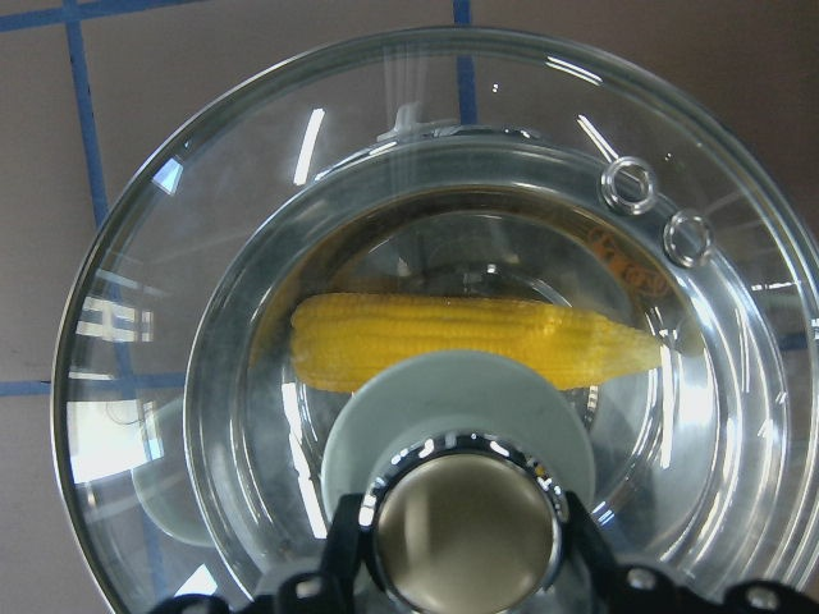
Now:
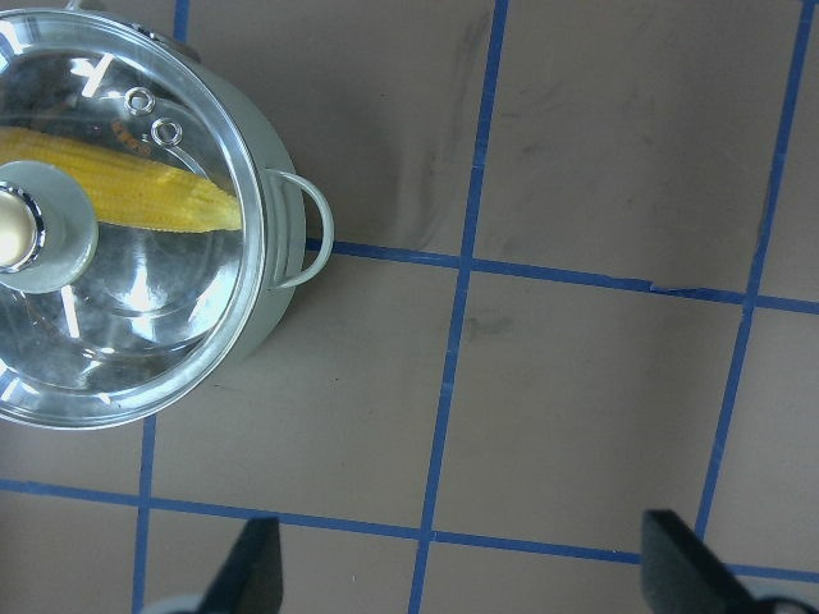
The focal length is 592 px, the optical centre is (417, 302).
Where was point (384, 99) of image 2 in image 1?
[758, 141]
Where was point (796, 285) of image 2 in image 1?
out of view
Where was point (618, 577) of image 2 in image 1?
out of view
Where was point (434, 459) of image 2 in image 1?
out of view
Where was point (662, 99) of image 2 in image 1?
out of view
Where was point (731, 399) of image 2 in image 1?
out of view
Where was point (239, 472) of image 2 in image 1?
out of view
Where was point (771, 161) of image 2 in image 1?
out of view
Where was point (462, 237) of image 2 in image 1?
out of view
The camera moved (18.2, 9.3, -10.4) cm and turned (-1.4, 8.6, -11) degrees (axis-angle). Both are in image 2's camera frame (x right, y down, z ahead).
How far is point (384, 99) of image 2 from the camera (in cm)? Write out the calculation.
In image 1: (758, 141)
Lens distortion: small
With the camera's turn undone = (758, 141) rotated by (1.4, -8.6, 11) degrees = (674, 193)
Shift in x = 674 - 384 = 290 px
Pixels from centre = 674 - 417 = 257 px
Depth = (focal length * move right - pixels from centre * move ahead) / shift = (592 * 18.2 - 257 * (-10.4)) / 290 = (10774.4 - (-2672.8)) / 290 = 13447.2 / 290 = 46.4 cm
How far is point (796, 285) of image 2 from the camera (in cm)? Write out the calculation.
In image 1: out of view, so can't triangulate
Depth ~ 48.8 cm
